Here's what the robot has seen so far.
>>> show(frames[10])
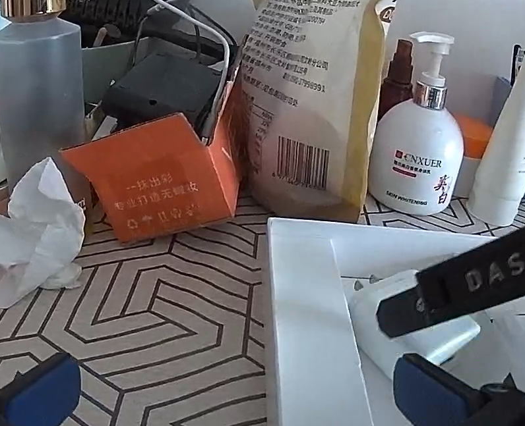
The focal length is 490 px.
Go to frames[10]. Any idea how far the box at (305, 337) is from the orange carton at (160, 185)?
13.8 centimeters
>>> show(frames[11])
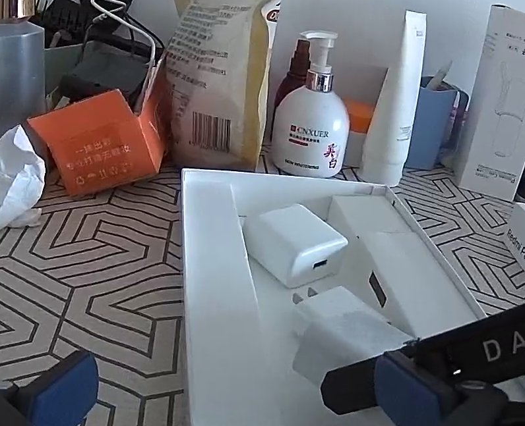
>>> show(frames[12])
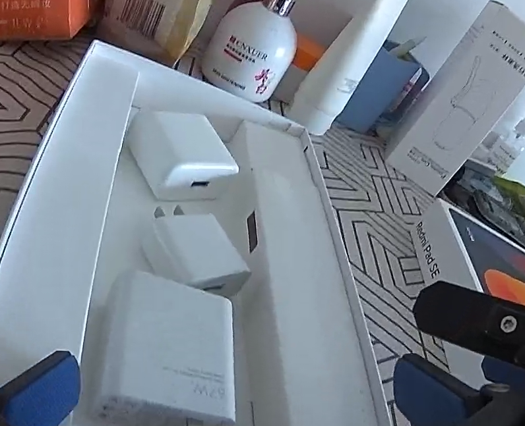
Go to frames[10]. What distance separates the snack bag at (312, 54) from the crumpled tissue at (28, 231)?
20.1 centimeters
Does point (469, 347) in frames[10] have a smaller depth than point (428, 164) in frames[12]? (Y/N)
Y
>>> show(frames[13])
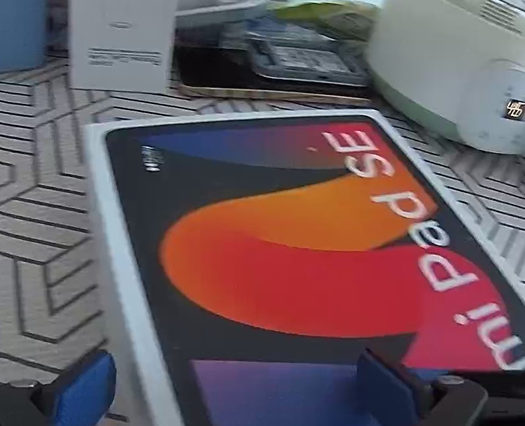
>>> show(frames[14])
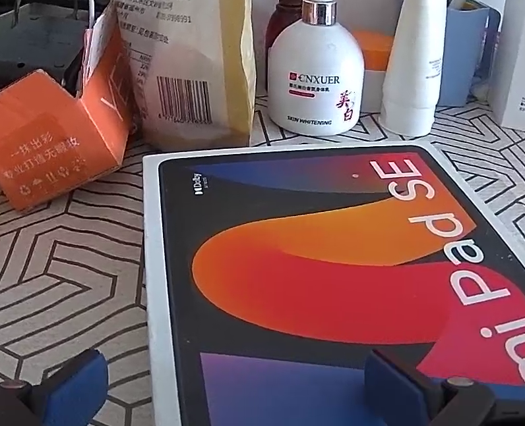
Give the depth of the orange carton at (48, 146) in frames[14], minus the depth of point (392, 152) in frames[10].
-10.5 centimeters
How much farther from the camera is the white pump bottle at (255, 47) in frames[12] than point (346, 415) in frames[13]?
27.2 centimeters
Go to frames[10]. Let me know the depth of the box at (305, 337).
22.0 centimeters
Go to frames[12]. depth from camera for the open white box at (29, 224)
18.5 centimeters
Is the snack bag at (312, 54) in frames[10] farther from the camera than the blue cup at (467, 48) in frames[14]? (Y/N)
N
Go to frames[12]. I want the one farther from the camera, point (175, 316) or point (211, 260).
Point (211, 260)
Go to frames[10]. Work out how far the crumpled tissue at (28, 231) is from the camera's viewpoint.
25.7 centimeters
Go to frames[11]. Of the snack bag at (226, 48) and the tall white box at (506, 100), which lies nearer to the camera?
The snack bag
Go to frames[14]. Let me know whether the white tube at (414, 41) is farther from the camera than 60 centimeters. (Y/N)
N
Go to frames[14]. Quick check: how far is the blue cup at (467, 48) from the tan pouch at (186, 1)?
28.1 centimeters
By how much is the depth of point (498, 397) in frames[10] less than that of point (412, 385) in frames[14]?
2.4 centimeters
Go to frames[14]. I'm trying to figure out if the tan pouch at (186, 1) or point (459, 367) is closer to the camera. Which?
Point (459, 367)
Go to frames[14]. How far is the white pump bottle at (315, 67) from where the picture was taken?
35.4 centimeters
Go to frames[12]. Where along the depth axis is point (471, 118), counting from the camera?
47.8 centimeters
